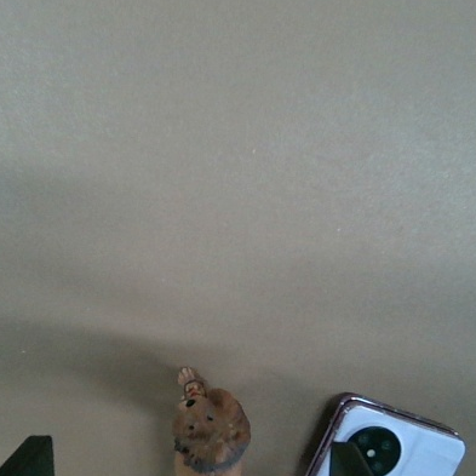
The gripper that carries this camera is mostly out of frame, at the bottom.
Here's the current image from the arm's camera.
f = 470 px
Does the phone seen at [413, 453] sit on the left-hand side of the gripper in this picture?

no

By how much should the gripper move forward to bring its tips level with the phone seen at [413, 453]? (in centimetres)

6.4

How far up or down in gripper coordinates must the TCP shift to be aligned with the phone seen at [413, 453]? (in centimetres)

down: 2.3

